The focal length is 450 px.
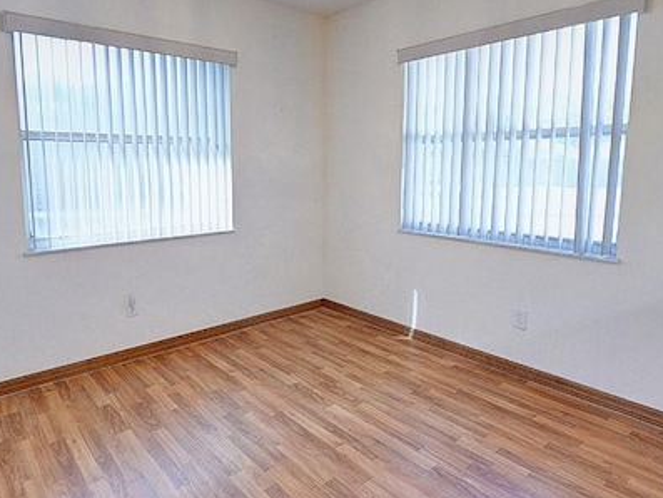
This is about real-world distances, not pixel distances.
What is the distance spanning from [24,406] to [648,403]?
327 centimetres

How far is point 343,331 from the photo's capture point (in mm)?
3632

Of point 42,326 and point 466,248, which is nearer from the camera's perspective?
point 42,326

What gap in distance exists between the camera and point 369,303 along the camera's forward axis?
151 inches

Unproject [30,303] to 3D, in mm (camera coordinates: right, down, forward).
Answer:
(-1776, 317, 2535)

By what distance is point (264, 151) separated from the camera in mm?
3535

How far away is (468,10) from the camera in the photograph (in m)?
2.86

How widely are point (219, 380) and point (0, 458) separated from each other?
1.14 m

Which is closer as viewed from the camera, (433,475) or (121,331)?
(433,475)

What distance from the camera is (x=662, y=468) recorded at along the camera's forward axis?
2112 mm

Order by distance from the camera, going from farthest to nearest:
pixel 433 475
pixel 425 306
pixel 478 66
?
pixel 425 306
pixel 478 66
pixel 433 475

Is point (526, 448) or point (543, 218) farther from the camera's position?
point (543, 218)

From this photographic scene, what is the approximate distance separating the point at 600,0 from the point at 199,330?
10.5 feet

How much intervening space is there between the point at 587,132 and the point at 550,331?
1147mm

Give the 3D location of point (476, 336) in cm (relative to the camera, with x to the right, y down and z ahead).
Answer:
(95, 57, 314)

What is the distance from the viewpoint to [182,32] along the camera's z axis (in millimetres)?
2908

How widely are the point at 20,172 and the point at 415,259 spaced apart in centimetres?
265

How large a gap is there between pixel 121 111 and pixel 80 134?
298 mm

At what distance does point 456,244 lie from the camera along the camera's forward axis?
317 cm

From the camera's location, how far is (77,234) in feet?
8.79

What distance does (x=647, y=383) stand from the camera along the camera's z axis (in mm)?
2469

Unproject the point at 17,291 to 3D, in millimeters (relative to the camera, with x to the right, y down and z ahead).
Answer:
(-1817, 244, 2473)

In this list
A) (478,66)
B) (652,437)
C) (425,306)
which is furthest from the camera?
(425,306)
